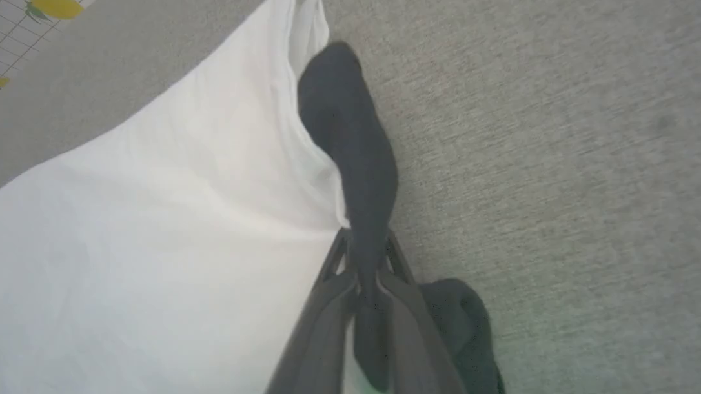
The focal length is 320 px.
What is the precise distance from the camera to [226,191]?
146 mm

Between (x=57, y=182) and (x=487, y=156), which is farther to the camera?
(x=57, y=182)

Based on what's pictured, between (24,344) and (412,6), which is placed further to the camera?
(24,344)

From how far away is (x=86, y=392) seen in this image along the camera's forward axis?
15.7 centimetres

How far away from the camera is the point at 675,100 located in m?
0.090

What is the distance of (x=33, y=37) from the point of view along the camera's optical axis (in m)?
0.763

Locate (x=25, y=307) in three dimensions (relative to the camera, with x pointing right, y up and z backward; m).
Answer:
(-0.200, -0.068, -0.186)

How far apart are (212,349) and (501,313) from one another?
0.386 feet

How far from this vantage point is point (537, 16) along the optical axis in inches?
4.26

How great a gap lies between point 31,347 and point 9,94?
26.3 centimetres

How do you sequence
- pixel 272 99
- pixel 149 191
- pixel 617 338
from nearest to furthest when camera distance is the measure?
1. pixel 617 338
2. pixel 272 99
3. pixel 149 191

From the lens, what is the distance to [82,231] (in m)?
0.177

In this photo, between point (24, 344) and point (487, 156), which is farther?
point (24, 344)

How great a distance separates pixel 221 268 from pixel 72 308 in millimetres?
105

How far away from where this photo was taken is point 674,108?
0.090 meters

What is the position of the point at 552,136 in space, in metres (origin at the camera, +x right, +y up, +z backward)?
(0.066, 0.020, -0.103)

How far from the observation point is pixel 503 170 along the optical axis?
107mm

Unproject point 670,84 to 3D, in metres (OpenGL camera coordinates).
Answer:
(0.096, 0.034, -0.091)

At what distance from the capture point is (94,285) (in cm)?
16.6

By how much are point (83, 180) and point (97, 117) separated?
1.80 inches

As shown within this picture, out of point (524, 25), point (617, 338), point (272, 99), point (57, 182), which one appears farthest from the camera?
point (57, 182)

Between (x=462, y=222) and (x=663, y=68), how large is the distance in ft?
0.249

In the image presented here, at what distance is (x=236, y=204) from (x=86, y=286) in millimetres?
106
